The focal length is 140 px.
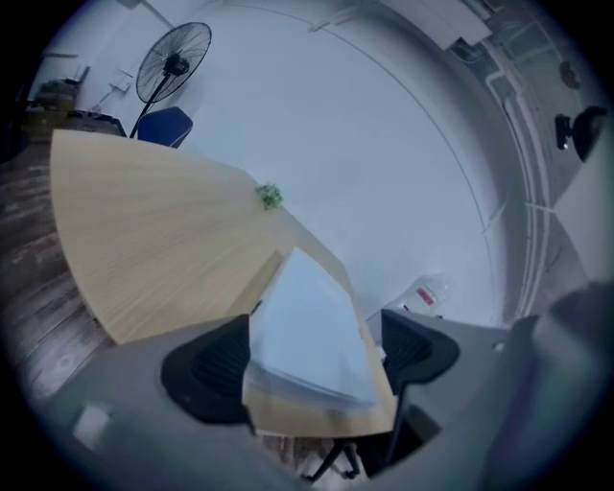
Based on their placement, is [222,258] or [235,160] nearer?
[222,258]

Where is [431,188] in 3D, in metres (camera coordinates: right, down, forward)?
(0.950, -0.442, 0.913)

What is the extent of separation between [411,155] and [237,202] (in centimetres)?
117.8

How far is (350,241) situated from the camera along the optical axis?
1047 millimetres

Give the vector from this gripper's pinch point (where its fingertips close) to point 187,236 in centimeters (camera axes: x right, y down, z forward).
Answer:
(-24.0, -6.8, 11.3)

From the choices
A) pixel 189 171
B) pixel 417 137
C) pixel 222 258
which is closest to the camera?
pixel 222 258

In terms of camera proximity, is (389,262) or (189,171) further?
(389,262)

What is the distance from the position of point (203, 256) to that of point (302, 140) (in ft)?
3.115

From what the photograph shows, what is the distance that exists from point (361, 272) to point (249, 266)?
39.46 inches

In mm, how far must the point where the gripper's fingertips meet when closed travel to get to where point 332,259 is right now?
857

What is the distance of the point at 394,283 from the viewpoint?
1171mm

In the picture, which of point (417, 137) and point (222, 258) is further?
point (417, 137)

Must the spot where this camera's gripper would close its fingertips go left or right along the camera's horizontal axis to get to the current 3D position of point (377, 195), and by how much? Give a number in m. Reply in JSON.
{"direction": "right", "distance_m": 0.457}

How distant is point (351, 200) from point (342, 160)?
0.921 feet

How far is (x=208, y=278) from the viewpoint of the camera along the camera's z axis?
0.204 m

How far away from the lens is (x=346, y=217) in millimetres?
991

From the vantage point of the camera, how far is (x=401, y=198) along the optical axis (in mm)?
946

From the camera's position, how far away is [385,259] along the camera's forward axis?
109.5 centimetres

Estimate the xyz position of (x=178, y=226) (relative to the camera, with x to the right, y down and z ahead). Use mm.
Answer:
(-252, -33, 218)

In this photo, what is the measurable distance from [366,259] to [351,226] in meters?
0.295

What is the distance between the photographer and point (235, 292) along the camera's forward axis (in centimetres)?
22.8

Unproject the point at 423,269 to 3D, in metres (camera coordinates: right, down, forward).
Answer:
(1.035, 0.241, 1.132)

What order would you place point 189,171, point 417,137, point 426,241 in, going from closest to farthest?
point 189,171
point 417,137
point 426,241

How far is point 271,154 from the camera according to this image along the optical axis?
2.857 ft

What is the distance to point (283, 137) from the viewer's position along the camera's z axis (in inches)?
32.85

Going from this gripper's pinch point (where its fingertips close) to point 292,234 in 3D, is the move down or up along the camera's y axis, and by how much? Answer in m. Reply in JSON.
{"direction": "up", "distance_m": 0.101}

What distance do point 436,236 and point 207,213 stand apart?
5.019 ft
